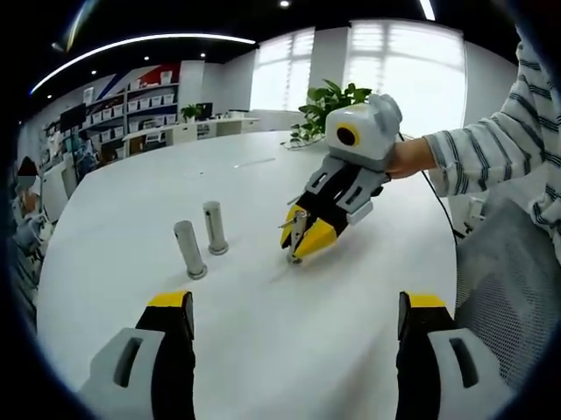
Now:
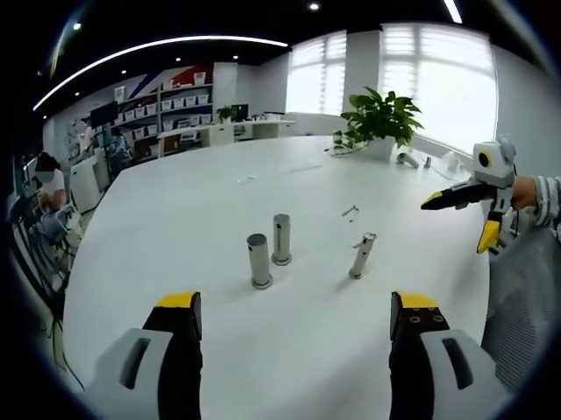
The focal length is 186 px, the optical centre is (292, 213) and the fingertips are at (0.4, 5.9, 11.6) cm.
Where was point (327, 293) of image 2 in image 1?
[263, 280]
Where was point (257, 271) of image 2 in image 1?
[189, 260]
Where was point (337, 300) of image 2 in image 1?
[276, 287]
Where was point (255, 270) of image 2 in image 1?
[187, 260]
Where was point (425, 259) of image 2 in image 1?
[378, 243]
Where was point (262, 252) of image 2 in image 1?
[190, 239]
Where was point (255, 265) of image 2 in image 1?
[186, 254]
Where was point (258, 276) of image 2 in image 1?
[191, 266]
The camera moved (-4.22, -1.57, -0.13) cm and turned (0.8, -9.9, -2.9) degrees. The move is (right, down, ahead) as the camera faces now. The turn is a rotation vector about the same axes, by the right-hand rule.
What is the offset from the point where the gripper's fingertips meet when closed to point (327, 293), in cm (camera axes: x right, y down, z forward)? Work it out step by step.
In image 1: (263, 280)
Lens distortion: too large to triangulate
Depth by eye ≈ 19.5 cm
Right of the camera ≈ 3.9 cm
Down from the camera ≈ 9.1 cm
Offset = (right, down, depth) - fingertips = (3.9, 9.1, 19.5) - (0.4, 5.9, 11.6) = (3.5, 3.2, 7.9) cm
Between the fingers? no
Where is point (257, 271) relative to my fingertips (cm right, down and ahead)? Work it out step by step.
In image 1: (189, 260)
Lens distortion: too large to triangulate
Depth by eye ≈ 18.6 cm
Right of the camera ≈ -3.7 cm
Down from the camera ≈ 6.0 cm
Offset = (right, down, depth) - fingertips = (-3.7, 6.0, 18.6) - (0.4, 5.9, 11.6) = (-4.1, 0.1, 7.0) cm
Between the fingers? no
